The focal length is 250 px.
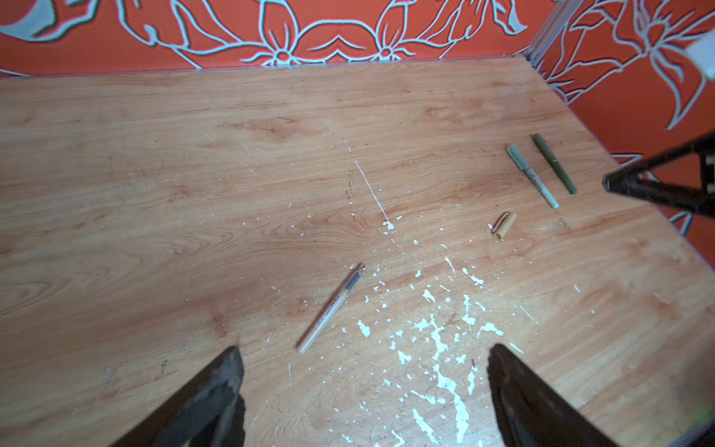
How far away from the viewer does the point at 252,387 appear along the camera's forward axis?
265mm

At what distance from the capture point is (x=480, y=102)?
55.8 centimetres

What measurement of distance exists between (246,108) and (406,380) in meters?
0.46

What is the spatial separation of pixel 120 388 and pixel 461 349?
0.37 m

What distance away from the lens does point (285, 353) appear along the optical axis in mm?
284

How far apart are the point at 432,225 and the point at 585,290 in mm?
249

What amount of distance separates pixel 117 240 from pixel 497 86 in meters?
0.75

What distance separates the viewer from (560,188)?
476 mm

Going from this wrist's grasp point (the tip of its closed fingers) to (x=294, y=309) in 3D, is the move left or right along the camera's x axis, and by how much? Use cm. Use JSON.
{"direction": "left", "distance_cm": 8.4}

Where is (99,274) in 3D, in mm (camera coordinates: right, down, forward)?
(-305, 65, 289)

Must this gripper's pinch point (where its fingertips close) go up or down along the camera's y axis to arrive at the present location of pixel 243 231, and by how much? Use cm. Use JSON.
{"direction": "up", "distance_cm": 3.0}

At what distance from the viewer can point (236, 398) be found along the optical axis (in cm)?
9.3

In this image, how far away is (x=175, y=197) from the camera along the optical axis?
346 mm

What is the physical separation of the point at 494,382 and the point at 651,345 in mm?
463

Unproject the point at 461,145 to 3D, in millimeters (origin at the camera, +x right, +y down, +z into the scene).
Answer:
(189, -124, 485)

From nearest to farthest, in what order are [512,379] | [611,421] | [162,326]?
[512,379], [162,326], [611,421]

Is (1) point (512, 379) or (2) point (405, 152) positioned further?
(2) point (405, 152)

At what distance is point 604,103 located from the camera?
60.8 cm

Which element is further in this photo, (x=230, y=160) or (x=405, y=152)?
(x=405, y=152)

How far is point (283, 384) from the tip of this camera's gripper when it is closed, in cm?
23.0

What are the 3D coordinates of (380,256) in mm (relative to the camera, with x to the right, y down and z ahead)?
(23, 56, 355)

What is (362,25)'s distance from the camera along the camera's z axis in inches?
20.62

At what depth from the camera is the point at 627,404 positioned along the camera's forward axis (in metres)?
0.32

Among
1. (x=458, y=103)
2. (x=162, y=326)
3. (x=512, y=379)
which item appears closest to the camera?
(x=512, y=379)

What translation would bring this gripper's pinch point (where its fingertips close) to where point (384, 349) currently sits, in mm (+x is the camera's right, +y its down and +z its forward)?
(25, 101, 208)

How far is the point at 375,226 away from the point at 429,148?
19.1 cm

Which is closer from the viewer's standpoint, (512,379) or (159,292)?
(512,379)
